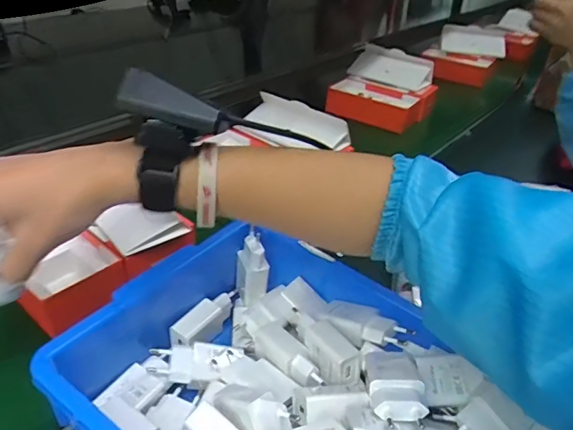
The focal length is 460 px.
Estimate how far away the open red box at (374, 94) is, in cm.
99.7
